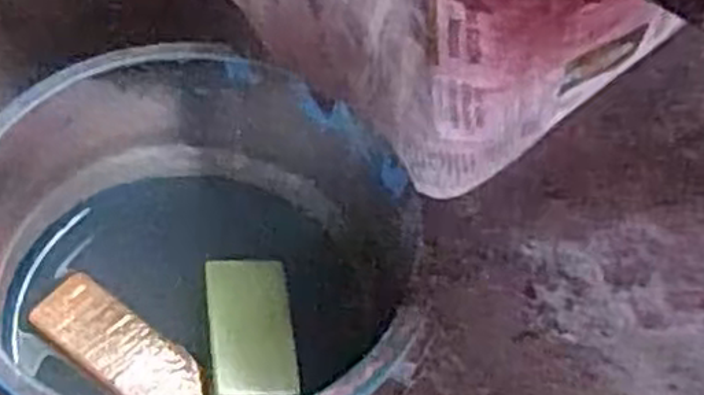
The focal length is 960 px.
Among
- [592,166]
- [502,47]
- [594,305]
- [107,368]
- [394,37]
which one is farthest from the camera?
[592,166]

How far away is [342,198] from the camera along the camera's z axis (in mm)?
623

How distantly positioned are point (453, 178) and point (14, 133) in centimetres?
35.3

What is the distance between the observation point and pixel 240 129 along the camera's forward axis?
62.7 centimetres

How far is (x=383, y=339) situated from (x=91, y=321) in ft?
0.649

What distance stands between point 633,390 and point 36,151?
0.487 m

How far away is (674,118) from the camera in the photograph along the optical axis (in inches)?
37.41

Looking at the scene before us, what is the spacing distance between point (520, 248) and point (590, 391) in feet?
0.447

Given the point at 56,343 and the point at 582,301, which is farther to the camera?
the point at 582,301

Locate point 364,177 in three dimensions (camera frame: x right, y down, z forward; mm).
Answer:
(6, -12, 609)

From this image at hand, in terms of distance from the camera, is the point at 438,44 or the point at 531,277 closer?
the point at 438,44

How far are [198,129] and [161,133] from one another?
0.025 meters

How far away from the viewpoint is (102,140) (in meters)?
0.603

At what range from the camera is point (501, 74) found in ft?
2.224

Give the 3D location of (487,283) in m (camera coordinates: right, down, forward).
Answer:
(0.109, 0.071, 0.819)

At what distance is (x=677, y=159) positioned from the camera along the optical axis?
92.4 centimetres

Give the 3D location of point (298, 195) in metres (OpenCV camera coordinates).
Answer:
(-0.036, -0.001, 0.638)

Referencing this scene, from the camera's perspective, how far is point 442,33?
675 mm

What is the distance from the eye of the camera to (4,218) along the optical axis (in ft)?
1.771

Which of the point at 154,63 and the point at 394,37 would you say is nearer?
the point at 154,63

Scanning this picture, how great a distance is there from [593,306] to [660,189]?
0.146 meters

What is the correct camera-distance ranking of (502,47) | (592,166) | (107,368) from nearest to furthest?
(107,368) < (502,47) < (592,166)

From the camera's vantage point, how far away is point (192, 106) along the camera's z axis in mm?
619
